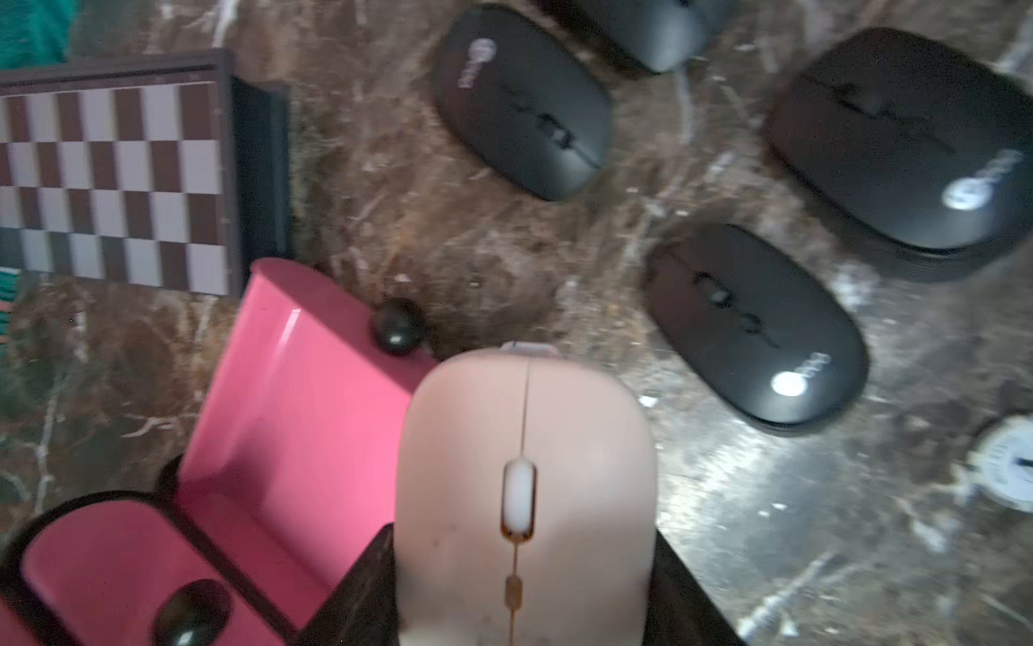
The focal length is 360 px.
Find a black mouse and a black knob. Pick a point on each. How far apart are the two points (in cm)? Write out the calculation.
Black mouse: pixel (525, 106), depth ≈ 16.2 cm
Black knob: pixel (400, 326), depth ≈ 19.3 cm
Difference in the image plane ≈ 11.2 cm
Depth difference = 19.3 - 16.2 = 3.1 cm
Straight-line distance = √(difference in the image plane² + depth difference²) = √(11.2² + 3.1²) = 11.6 cm
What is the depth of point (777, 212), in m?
0.166
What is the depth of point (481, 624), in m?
0.072
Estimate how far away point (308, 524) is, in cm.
26.1
